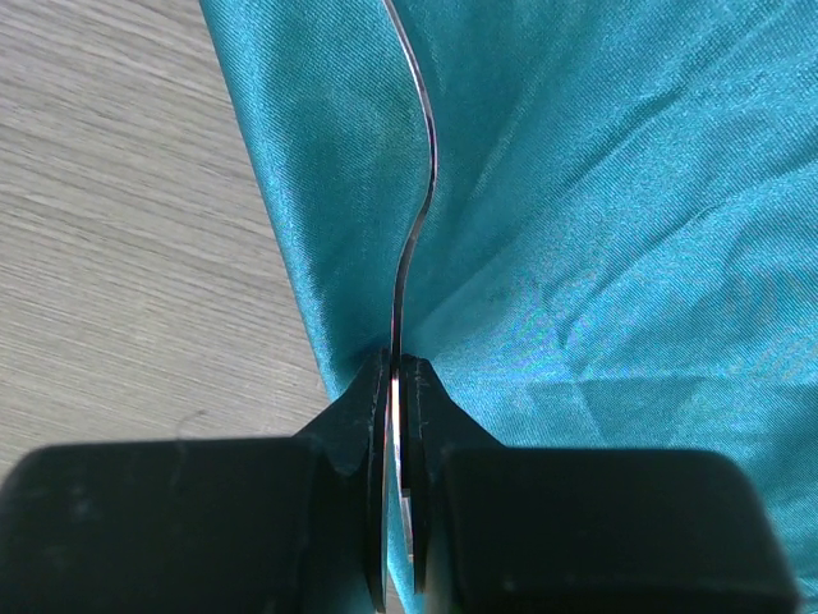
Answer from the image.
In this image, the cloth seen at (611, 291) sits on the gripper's right.
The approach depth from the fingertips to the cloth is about 0.7cm.
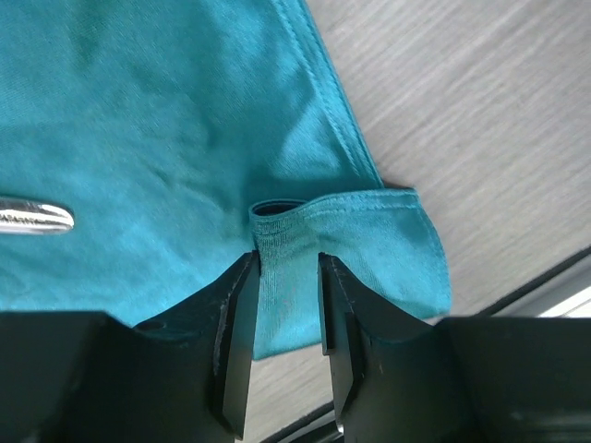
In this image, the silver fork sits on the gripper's left.
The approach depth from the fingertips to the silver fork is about 0.7cm.
